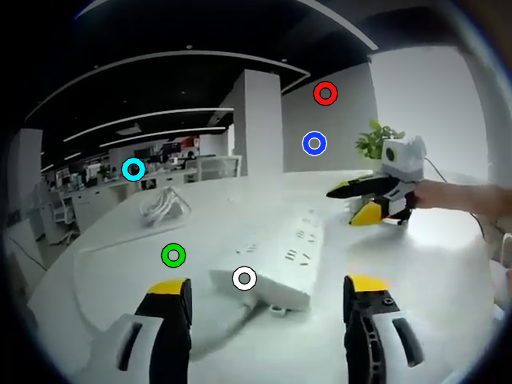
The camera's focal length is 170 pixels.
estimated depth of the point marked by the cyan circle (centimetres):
227.7
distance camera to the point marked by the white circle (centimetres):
12.6
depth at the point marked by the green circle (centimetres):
19.6
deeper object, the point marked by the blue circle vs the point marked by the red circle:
point marked by the blue circle
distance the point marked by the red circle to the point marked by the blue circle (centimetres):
99.6
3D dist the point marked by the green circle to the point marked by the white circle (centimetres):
12.8
